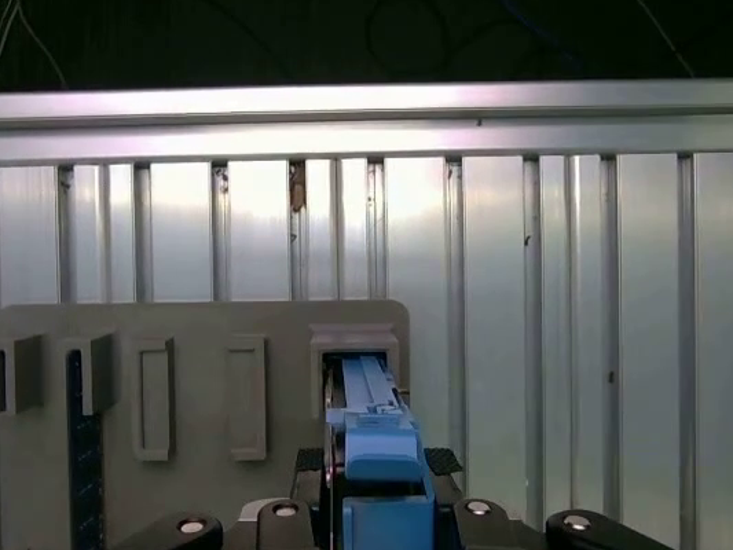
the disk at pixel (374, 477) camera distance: 13.1 cm
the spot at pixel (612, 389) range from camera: 29.4 cm
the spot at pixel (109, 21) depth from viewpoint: 107.9 cm
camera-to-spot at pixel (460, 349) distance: 28.9 cm
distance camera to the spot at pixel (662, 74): 113.4 cm
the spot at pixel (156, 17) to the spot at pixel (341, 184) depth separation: 80.2 cm
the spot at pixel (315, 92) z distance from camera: 27.7 cm
